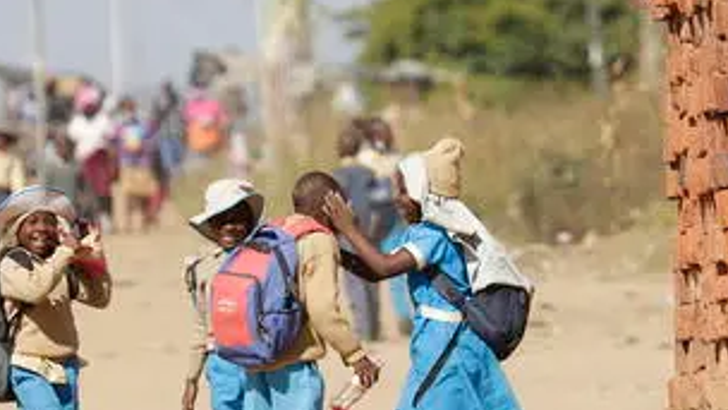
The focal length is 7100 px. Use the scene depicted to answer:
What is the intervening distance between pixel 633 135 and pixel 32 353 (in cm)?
4106

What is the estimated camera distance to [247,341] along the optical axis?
2487cm

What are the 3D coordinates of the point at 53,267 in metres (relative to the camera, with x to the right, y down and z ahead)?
(-1.11, 0.22, 25.34)

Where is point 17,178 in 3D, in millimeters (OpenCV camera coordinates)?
(-2663, -203, 54586)

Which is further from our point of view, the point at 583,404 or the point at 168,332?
the point at 168,332

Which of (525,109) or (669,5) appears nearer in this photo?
(669,5)

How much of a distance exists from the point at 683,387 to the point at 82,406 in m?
13.9

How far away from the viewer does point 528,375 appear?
43060 mm

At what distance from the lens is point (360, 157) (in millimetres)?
44442

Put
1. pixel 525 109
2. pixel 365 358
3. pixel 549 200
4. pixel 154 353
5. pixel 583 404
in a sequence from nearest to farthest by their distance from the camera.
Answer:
pixel 365 358 → pixel 583 404 → pixel 154 353 → pixel 549 200 → pixel 525 109

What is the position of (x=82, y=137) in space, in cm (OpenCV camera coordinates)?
(-283, -67, 7131)

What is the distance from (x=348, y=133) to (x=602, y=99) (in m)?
33.3

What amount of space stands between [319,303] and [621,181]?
4085cm

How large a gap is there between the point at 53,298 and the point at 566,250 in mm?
38159

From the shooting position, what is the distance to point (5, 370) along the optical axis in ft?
84.2

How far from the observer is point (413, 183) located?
25.7 m

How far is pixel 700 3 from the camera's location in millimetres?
25356

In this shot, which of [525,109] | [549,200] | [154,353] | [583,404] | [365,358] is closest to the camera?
[365,358]

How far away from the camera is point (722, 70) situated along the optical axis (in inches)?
987

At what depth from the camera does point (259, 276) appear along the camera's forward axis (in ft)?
81.9

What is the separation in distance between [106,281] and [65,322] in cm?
35

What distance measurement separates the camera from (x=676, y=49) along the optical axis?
2617 centimetres

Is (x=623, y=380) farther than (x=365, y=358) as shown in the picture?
Yes
